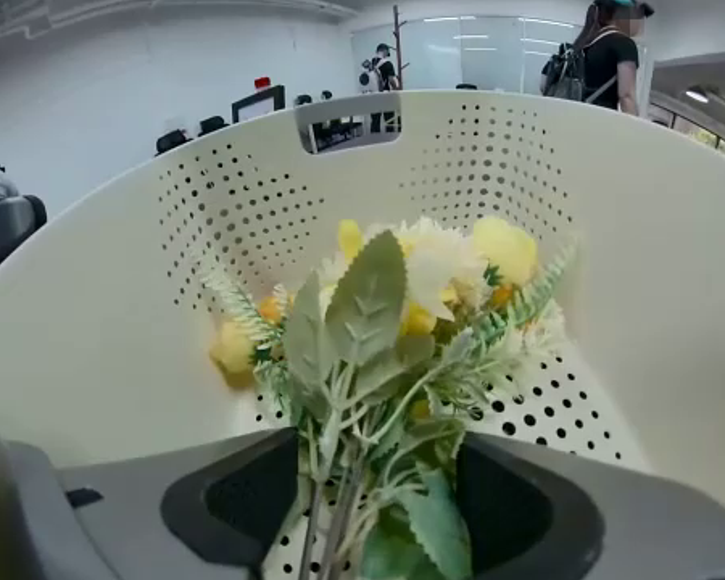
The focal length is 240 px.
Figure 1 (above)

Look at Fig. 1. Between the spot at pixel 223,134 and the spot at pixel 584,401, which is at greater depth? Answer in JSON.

{"result": "spot at pixel 223,134"}

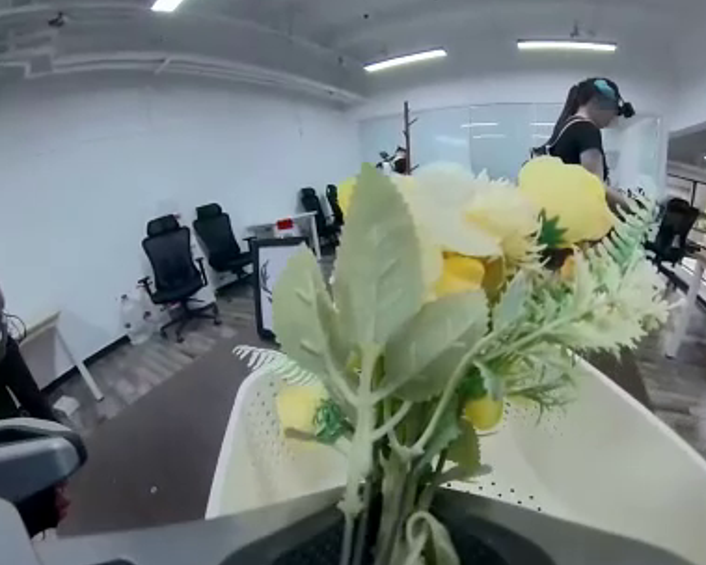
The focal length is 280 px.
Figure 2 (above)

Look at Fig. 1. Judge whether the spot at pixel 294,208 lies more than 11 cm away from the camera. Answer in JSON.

{"result": true}

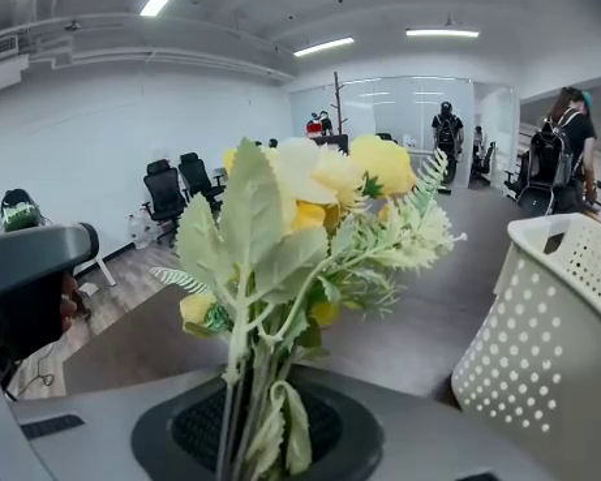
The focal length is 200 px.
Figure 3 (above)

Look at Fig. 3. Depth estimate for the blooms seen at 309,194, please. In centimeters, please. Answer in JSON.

{"result_cm": 9.3}

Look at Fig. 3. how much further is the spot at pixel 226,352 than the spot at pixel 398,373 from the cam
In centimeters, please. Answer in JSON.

{"result_cm": 2.6}

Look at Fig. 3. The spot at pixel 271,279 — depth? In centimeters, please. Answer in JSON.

{"result_cm": 7.8}

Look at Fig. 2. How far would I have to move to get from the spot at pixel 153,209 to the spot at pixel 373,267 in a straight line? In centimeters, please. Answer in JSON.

{"result_cm": 392.1}

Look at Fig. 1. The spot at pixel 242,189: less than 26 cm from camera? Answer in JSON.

{"result": true}

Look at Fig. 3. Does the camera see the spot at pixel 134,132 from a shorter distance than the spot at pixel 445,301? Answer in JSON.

{"result": false}

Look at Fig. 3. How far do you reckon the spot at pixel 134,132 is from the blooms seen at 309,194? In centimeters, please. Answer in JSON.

{"result_cm": 374.8}

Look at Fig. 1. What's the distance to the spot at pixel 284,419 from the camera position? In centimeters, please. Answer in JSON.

{"result_cm": 13.7}

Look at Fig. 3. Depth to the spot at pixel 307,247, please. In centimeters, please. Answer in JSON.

{"result_cm": 8.0}

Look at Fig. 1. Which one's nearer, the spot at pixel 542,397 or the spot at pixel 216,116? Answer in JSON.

{"result": "spot at pixel 542,397"}

